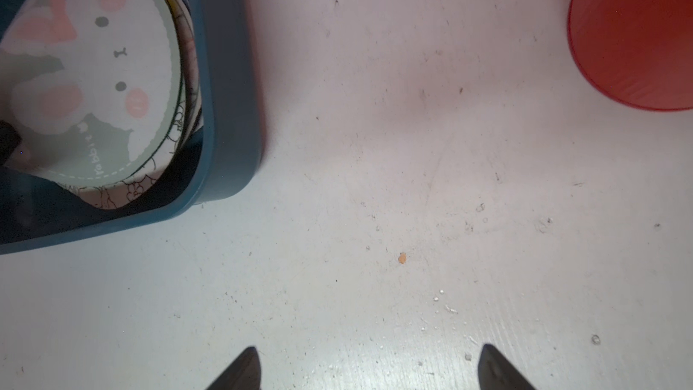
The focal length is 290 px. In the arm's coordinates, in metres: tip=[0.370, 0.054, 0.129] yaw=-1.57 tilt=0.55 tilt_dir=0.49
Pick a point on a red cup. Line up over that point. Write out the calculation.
Red cup: pixel (682, 13)
Going straight down, the gripper lands at: (418, 276)
Offset right in the image ≈ 0.104 m
Offset up in the image ≈ 0.113 m
Image right, in the arm's axes = (cos(yaw), sin(yaw)) = (cos(-1.57), sin(-1.57)) = (0.001, -1.000)
Image up, in the arm's axes = (-sin(yaw), cos(yaw)) = (1.000, 0.001)
Move = offset right × image right + offset up × image up = 0.104 × (0.001, -1.000) + 0.113 × (1.000, 0.001) = (0.113, -0.104) m
Goal = tip + move = (0.370, 0.054) + (0.113, -0.104) = (0.483, -0.050) m
Distance to move = √(0.113² + (-0.104)²) = 0.154 m
Lined up before moving (within 0.02 m)? 0.154 ≥ 0.02, so no
